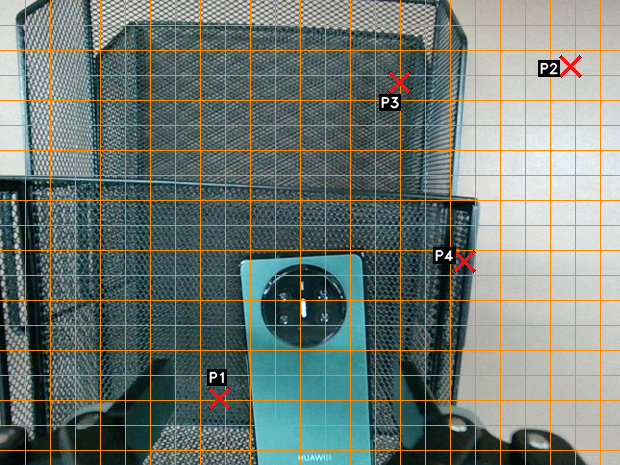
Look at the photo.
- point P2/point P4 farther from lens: point P2
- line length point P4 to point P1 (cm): 26.2
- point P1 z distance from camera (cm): 34.5
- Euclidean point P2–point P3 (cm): 14.9
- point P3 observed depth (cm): 32.3
